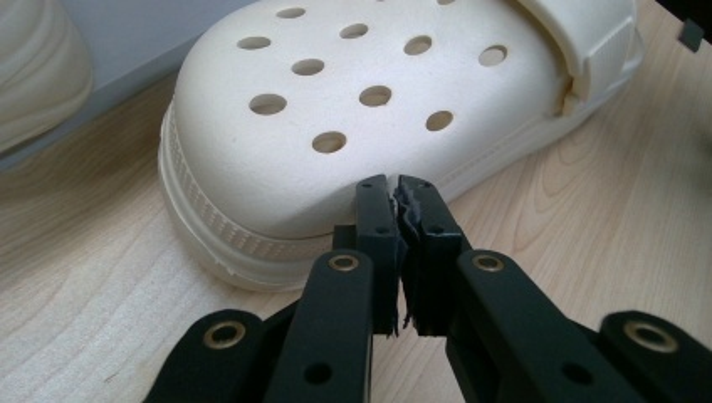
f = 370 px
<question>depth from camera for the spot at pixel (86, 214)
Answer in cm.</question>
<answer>13.2 centimetres</answer>
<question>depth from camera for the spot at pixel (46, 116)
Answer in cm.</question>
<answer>11.5 centimetres</answer>
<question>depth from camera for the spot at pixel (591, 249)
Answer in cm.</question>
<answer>19.8 centimetres</answer>
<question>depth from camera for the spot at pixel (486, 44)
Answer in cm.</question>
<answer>11.4 centimetres</answer>
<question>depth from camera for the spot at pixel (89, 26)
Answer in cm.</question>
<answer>15.3 centimetres</answer>
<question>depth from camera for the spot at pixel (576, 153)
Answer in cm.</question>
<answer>22.6 centimetres</answer>
